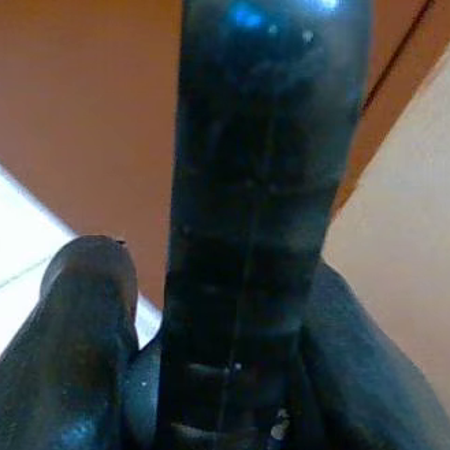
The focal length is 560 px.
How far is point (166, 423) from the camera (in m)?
0.066
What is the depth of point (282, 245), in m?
0.056
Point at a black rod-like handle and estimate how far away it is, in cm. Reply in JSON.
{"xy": [248, 292], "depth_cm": 5.7}
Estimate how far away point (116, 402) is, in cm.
6.3
